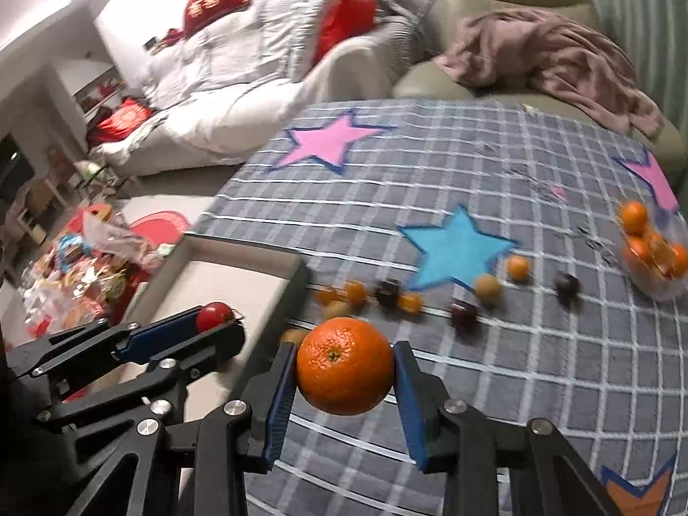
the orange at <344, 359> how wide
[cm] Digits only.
3.6

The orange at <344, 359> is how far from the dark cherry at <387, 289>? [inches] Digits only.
6.6

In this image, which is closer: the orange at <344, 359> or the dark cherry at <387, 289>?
orange

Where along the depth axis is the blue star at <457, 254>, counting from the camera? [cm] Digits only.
29.0

